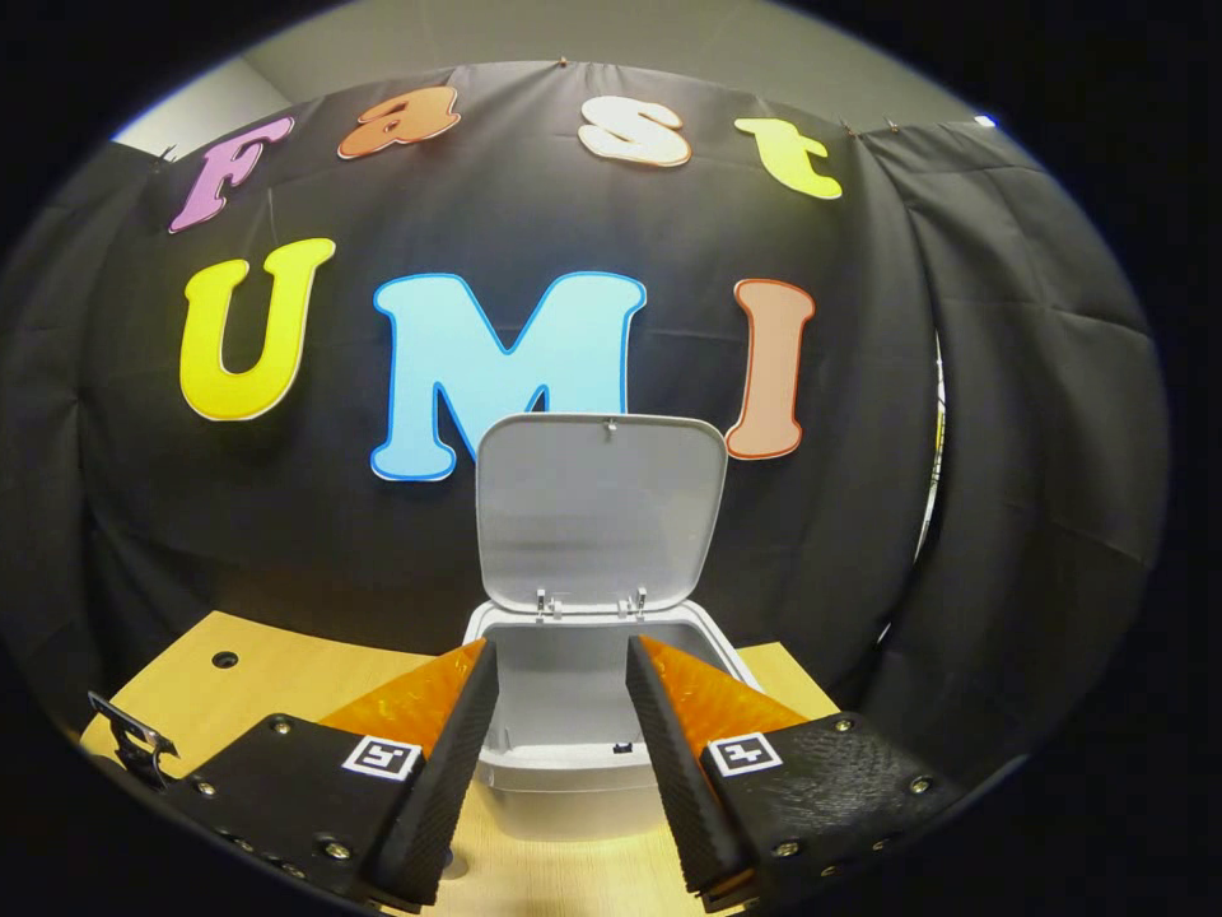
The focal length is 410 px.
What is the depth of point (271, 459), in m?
0.468
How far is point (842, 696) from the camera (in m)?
0.637
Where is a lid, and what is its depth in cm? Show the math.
Pixel: (598, 482)
Edge pixels: (477, 511), (715, 517)
Size in the image = sqrt((715 - 477)**2 + (517 - 511)**2) = 238 px
Actual size ~ 18.8 cm
Depth = focal length * actual size / size in the image = 410 * 18.8 / 238 = 32.4 cm
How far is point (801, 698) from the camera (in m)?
0.478
